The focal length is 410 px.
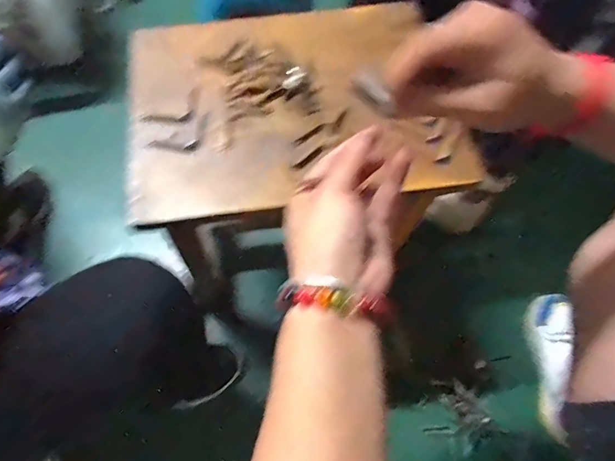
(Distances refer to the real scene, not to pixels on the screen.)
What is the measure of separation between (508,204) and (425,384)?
0.376 m

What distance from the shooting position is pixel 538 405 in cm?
72.3

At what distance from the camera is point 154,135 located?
45.6cm

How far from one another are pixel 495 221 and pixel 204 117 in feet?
2.024

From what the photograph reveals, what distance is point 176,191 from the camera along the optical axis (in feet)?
1.423

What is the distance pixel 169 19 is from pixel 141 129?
949 mm

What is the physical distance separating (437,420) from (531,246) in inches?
14.59

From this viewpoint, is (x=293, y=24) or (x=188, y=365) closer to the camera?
(x=293, y=24)

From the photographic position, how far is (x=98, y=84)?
1.064m

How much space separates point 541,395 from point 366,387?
637mm

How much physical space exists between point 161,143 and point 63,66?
797mm

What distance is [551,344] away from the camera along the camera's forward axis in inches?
29.64

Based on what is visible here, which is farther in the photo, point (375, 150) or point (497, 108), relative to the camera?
point (375, 150)

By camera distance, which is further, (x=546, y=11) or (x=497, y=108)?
(x=546, y=11)

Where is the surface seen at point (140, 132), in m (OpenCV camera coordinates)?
(-0.193, -0.114, 0.456)

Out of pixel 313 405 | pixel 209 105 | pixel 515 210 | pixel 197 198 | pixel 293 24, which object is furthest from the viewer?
pixel 515 210

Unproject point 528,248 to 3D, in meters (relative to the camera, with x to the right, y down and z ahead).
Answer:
(0.418, 0.035, 0.822)

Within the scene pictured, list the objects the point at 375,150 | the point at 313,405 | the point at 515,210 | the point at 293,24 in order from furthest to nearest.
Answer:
1. the point at 515,210
2. the point at 293,24
3. the point at 375,150
4. the point at 313,405

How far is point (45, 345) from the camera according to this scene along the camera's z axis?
0.709 meters

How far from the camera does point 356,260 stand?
25.6 cm

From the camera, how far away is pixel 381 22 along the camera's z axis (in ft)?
1.837

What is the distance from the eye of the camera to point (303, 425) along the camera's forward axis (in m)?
0.233

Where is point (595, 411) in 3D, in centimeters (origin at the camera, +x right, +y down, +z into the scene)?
(30.4, 19.2, 46.3)
